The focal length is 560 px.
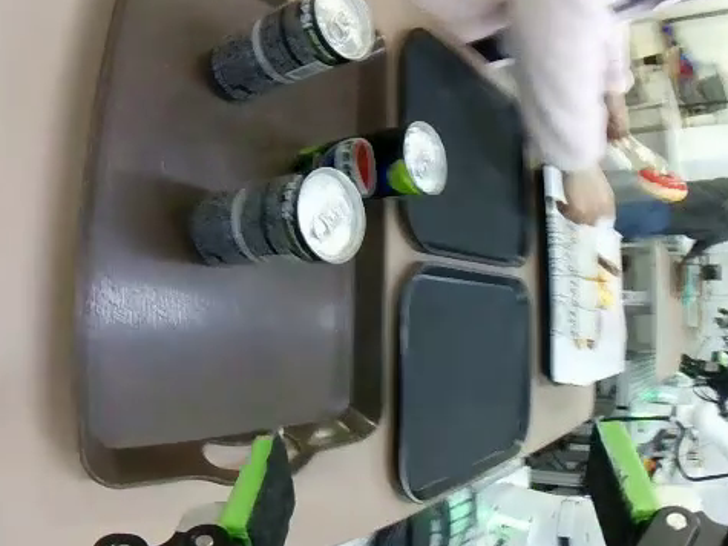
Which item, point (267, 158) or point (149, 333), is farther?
point (267, 158)

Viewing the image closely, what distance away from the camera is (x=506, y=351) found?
29.33 inches

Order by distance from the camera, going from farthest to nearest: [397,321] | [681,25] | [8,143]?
[681,25], [397,321], [8,143]

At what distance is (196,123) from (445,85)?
372 mm

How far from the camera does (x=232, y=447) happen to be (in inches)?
15.19

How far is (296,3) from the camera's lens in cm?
30.9

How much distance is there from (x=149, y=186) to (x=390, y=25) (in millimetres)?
354

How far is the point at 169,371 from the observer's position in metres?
0.35

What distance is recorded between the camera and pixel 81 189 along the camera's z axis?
30.6 cm

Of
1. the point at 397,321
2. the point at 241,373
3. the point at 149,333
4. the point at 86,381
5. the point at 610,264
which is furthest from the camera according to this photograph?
the point at 610,264

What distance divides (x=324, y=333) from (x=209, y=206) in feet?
0.55

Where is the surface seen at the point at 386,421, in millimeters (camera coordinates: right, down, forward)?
(22, 146, 537)

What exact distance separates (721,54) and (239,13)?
3699mm

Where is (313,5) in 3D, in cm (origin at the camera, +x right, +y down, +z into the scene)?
(-3.2, -15.7, 30.1)

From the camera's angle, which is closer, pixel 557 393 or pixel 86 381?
pixel 86 381

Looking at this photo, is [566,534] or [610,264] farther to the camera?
[610,264]

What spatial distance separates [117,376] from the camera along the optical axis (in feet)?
1.06

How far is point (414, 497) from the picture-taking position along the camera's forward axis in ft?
1.82

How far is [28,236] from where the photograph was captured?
283 mm

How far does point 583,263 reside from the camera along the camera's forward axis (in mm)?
932

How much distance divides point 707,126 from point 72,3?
11.822ft

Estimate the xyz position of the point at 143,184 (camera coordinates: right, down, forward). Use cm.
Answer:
(-14.5, -5.7, 34.2)

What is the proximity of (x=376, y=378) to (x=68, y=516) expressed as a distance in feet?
0.96
